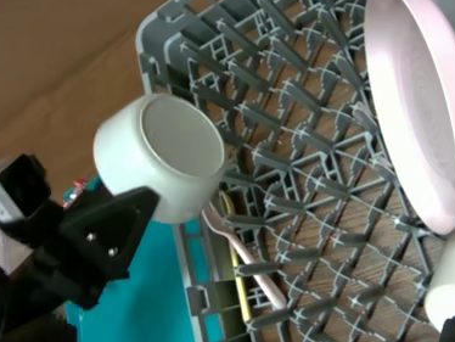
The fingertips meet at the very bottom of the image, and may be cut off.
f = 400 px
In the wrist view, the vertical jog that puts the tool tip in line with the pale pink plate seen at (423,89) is 11 millimetres up.
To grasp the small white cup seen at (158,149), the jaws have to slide left.
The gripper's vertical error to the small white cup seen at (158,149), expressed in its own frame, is 30 millimetres down.
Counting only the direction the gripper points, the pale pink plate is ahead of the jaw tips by 266 millimetres.
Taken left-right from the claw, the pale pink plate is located 141 millimetres right.
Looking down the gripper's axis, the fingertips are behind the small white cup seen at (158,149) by 229 millimetres.
